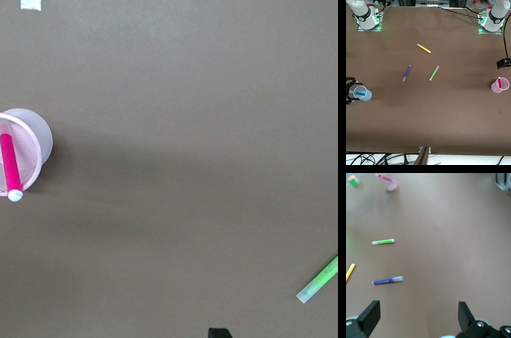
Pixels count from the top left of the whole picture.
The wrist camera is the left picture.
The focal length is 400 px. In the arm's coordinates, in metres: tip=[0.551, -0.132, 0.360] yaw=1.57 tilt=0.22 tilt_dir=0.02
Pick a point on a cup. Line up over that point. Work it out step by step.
Cup: pixel (39, 139)
Going straight down, the gripper lands at: (107, 149)
Offset right in the image ≈ -0.075 m
Offset up in the image ≈ 0.026 m
Image right, in the arm's axes = (cos(yaw), sin(yaw)) = (cos(1.57), sin(1.57)) = (0.001, 1.000)
Image up, in the arm's axes = (-sin(yaw), cos(yaw)) = (-1.000, 0.001)
Move = offset right × image right + offset up × image up = -0.075 × (0.001, 1.000) + 0.026 × (-1.000, 0.001) = (-0.026, -0.075) m
Goal = tip + move = (0.551, -0.132) + (-0.026, -0.075) = (0.525, -0.207) m
Length of the move = √((-0.026)² + (-0.075)²) = 0.079 m
Already lined up (within 0.02 m)? 0.079 ≥ 0.02, so no
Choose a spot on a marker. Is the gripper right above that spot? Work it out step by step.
Marker: pixel (9, 165)
Going straight down, the gripper lands at: (107, 149)
Offset right in the image ≈ -0.106 m
Offset up in the image ≈ 0.001 m
Image right, in the arm's axes = (cos(yaw), sin(yaw)) = (cos(1.57), sin(1.57)) = (0.001, 1.000)
Image up, in the arm's axes = (-sin(yaw), cos(yaw)) = (-1.000, 0.001)
Move = offset right × image right + offset up × image up = -0.106 × (0.001, 1.000) + 0.001 × (-1.000, 0.001) = (-0.001, -0.106) m
Goal = tip + move = (0.551, -0.132) + (-0.001, -0.106) = (0.550, -0.238) m
Length of the move = √((-0.001)² + (-0.106)²) = 0.106 m
Lined up (within 0.02 m)? 0.106 ≥ 0.02, so no
